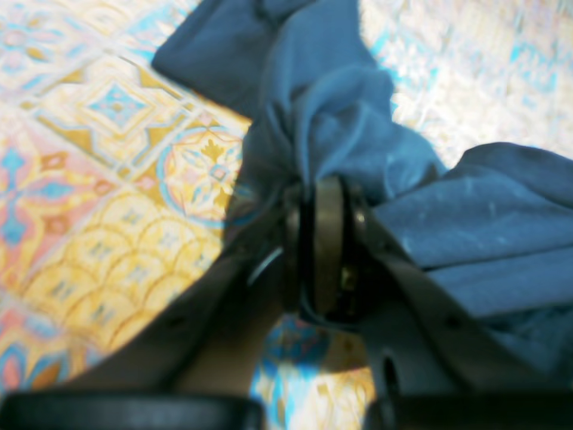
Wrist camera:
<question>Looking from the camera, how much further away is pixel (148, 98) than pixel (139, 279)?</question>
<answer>around 5.2 centimetres</answer>
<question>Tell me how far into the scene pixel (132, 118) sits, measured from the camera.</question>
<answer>around 25.3 centimetres</answer>
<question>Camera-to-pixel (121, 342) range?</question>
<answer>around 19.5 centimetres</answer>
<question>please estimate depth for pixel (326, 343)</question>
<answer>around 22.2 centimetres</answer>
